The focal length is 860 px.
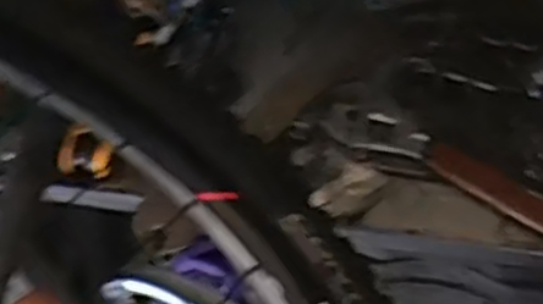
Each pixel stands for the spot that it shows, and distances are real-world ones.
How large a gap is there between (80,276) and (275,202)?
0.657 meters

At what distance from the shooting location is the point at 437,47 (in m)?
0.678

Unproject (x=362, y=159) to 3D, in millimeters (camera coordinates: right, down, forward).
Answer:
(69, 6, 649)

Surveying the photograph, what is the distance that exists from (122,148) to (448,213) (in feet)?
0.814

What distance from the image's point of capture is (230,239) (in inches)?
22.29

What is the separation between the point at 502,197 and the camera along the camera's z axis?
24.37 inches

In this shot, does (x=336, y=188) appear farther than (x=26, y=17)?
Yes

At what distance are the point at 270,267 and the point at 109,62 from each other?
0.553 feet

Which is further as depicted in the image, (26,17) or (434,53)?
(434,53)

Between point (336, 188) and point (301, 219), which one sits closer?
point (301, 219)

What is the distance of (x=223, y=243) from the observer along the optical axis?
0.567m

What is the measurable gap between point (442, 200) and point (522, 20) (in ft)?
0.578

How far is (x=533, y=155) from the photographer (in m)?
0.643

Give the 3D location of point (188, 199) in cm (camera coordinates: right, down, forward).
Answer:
(-5.3, 3.1, 56.3)

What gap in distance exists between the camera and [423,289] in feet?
2.406

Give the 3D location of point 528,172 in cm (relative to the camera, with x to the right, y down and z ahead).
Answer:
(19.3, 1.6, 63.1)

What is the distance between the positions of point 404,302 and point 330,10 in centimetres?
27.0

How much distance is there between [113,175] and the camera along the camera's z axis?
664mm

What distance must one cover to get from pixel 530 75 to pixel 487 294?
18.5 cm

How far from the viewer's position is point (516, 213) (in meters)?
0.612

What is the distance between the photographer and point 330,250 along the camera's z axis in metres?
0.574
